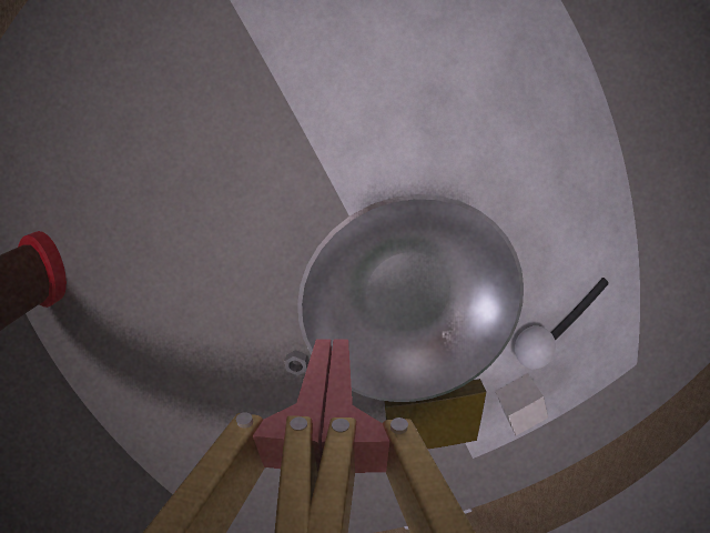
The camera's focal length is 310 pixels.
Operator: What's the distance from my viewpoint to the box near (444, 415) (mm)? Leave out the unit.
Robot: 271
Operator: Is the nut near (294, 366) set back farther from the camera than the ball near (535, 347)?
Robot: Yep.
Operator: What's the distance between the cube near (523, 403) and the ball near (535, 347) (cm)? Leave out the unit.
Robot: 6.8
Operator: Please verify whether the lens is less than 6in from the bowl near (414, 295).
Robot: Nope.
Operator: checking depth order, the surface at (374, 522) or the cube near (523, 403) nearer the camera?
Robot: cube near (523, 403)
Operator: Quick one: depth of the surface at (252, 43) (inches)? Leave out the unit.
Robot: 7.4
